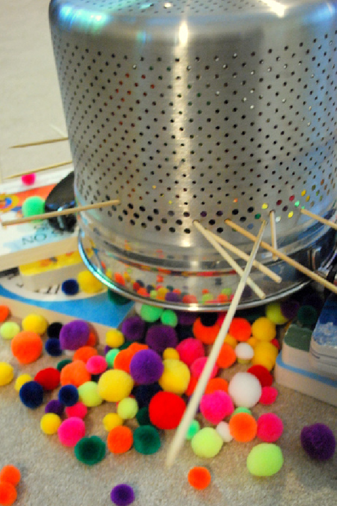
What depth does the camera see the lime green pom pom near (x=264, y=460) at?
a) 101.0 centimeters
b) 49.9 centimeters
b)
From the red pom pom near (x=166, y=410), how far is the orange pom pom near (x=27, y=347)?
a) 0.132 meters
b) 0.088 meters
a)
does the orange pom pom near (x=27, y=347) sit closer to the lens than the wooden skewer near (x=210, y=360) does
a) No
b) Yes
a)
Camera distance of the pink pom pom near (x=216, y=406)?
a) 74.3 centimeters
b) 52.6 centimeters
b)
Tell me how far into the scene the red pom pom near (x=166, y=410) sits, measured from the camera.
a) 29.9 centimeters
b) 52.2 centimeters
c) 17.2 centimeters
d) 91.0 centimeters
b)
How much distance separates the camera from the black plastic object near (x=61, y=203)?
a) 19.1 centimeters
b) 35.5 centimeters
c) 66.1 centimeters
c)
